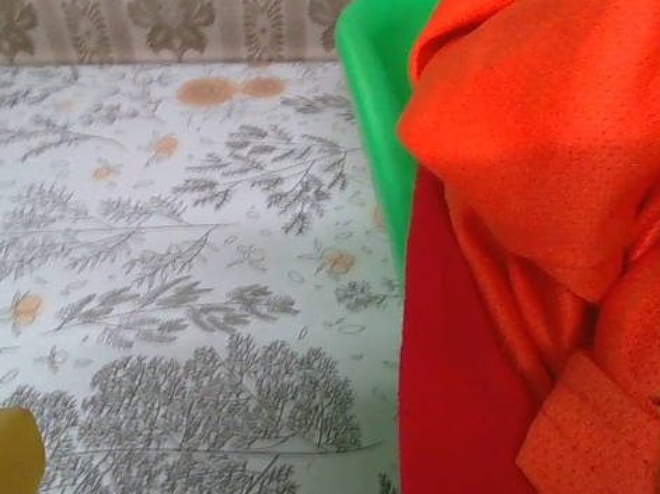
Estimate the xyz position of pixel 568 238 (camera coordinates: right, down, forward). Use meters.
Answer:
(0.043, -0.002, 0.101)

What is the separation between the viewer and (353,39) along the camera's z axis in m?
0.225

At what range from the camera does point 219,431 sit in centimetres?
20.6

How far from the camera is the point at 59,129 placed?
0.341 meters

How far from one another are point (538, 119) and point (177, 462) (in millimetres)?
168

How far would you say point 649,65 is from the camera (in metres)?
0.092

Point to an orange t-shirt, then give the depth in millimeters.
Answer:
[569, 70], 98 millimeters

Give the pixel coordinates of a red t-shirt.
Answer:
[471,420]

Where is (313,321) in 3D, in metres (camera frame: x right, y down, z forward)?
(-0.008, 0.032, 0.243)

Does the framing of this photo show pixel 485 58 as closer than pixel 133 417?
Yes

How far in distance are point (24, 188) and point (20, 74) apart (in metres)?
0.142

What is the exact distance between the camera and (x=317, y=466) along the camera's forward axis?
0.198 metres

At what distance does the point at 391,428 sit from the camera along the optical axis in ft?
0.685

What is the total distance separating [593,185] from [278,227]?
0.201 metres

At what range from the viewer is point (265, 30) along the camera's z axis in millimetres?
428

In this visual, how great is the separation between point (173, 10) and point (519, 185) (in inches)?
15.26

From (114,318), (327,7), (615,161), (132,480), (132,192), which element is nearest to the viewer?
(615,161)

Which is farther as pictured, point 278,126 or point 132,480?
point 278,126

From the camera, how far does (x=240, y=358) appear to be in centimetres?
22.8
